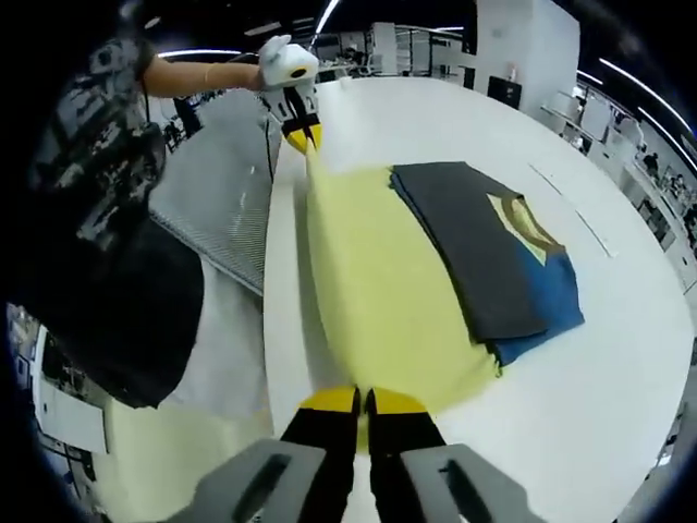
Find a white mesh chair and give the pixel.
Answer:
(218, 207)

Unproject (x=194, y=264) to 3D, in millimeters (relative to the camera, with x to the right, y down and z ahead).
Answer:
(-169, -17, 193)

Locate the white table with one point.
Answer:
[610,392]

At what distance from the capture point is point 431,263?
0.237 meters

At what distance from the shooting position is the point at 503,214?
27.2cm

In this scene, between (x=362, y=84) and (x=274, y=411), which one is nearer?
(x=274, y=411)

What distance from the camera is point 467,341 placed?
188 mm

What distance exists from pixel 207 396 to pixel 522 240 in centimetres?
42.8

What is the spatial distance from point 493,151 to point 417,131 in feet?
0.621

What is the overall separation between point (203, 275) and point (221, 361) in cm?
9.6

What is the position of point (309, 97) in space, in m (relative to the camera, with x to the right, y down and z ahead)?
(-0.073, -0.276, 0.260)

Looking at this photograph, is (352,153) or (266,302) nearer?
(266,302)

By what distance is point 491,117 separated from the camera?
580mm

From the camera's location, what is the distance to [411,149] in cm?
39.8

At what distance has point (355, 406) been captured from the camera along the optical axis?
3.61 inches

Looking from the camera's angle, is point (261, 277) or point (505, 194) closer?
point (261, 277)

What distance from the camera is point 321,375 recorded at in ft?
0.609

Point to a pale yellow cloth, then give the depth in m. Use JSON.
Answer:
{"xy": [381, 294], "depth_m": 0.219}

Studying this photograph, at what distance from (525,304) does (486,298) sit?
5.0cm

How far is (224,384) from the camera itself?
209 millimetres

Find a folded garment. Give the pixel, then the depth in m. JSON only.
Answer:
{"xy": [490, 251], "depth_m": 0.237}
